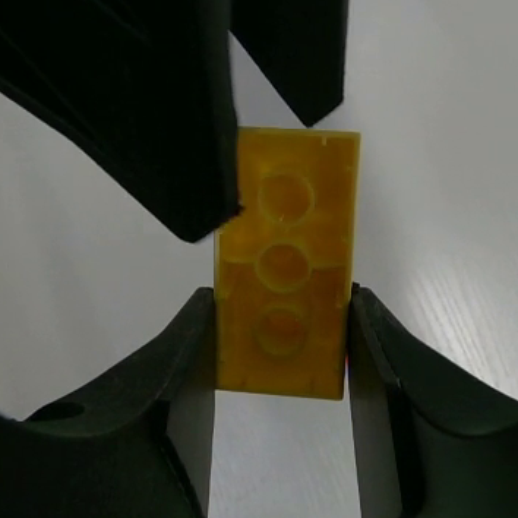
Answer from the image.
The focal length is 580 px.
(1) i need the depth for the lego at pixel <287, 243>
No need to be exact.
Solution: Around 13 centimetres
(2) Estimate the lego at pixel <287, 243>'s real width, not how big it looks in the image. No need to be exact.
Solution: Around 3 centimetres
